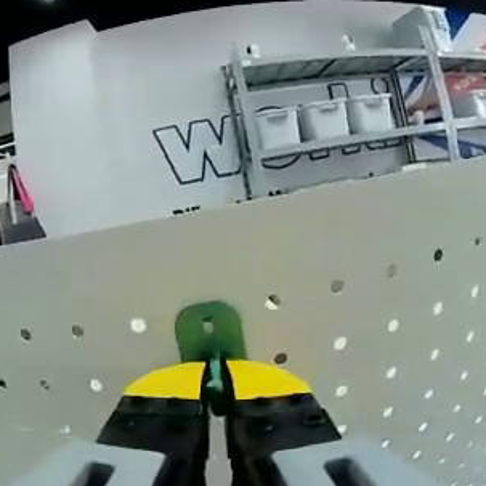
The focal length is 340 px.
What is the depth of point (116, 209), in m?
2.35
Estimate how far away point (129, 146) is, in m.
2.52
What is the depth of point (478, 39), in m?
2.58
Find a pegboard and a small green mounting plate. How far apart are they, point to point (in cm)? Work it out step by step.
Pegboard: at (448, 302), depth ≈ 12.4 cm
Small green mounting plate: at (209, 329), depth ≈ 12.0 cm
Offset across the image ≈ 11.1 cm
Depth offset = 12.4 - 12.0 = 0.4 cm
Total distance = √(offset across the image² + depth offset²) = √(11.1² + 0.4²) = 11.1 cm
